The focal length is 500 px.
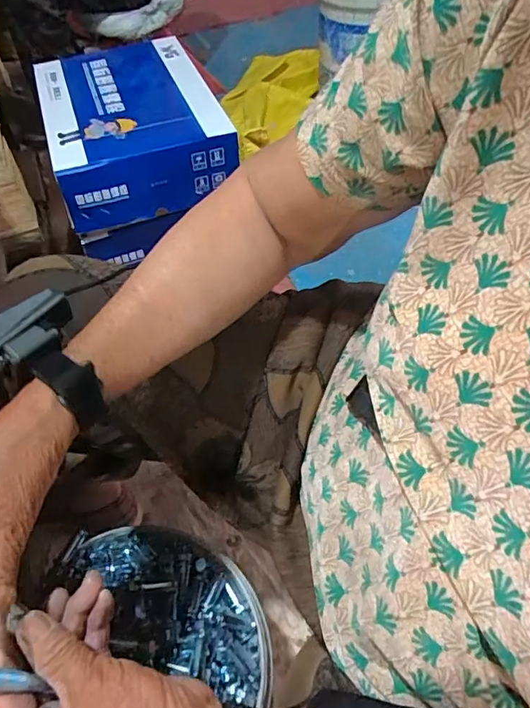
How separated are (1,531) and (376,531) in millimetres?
220

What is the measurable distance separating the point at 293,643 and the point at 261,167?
0.653 meters

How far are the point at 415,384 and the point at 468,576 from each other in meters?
0.098

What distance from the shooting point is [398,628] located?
292mm

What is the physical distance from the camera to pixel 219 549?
2.635ft

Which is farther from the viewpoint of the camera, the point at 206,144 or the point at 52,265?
the point at 206,144

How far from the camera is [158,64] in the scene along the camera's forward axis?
0.924m

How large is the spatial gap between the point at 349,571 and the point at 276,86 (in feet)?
4.831

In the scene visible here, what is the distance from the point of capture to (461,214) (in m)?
0.247

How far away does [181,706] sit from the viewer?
0.817ft

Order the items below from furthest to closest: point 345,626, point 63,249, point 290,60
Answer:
point 290,60, point 63,249, point 345,626

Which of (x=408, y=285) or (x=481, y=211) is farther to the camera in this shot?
(x=408, y=285)

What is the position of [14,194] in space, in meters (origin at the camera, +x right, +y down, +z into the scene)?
(-0.356, -0.226, 0.677)

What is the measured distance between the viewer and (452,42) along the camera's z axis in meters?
0.227

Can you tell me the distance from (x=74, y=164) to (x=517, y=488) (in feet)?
2.360

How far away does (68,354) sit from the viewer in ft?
1.018

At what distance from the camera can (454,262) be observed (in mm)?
258

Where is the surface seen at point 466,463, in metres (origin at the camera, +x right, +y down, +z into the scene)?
(0.100, 0.054, 0.258)

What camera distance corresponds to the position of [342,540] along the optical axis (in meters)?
0.351

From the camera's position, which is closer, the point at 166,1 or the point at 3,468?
the point at 3,468

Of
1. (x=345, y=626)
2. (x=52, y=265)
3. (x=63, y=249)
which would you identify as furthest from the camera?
(x=63, y=249)

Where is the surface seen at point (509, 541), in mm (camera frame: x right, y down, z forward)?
(112, 86, 239)

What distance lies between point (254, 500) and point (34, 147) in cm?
144.6
